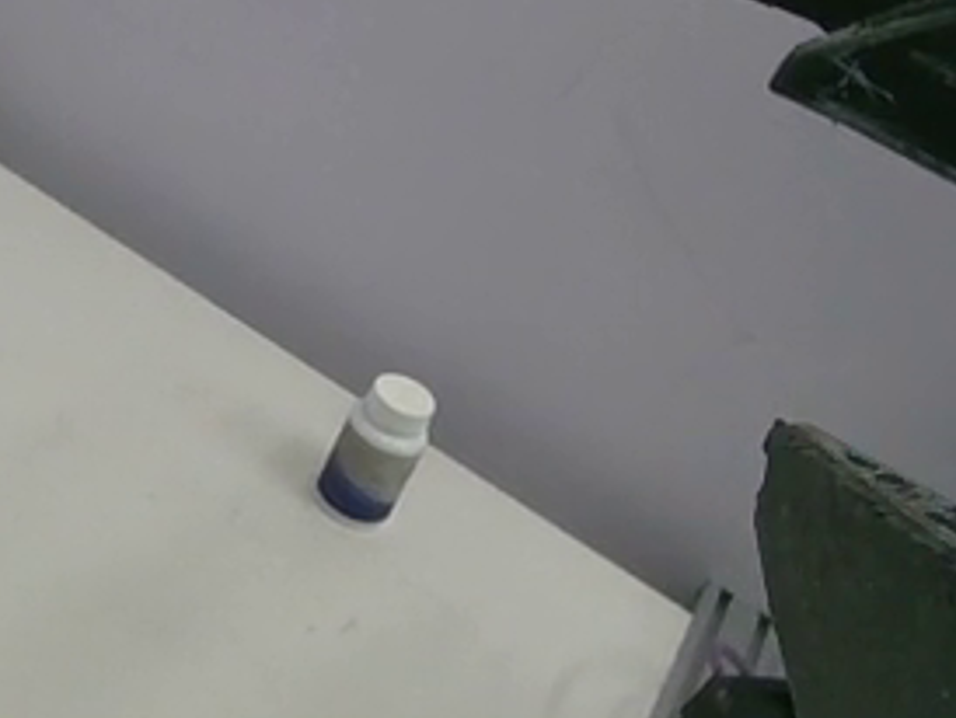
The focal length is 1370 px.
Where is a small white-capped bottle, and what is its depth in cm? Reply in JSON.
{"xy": [392, 426], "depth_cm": 79.9}
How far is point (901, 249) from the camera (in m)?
0.818
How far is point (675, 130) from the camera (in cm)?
85.5
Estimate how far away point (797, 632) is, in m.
0.131
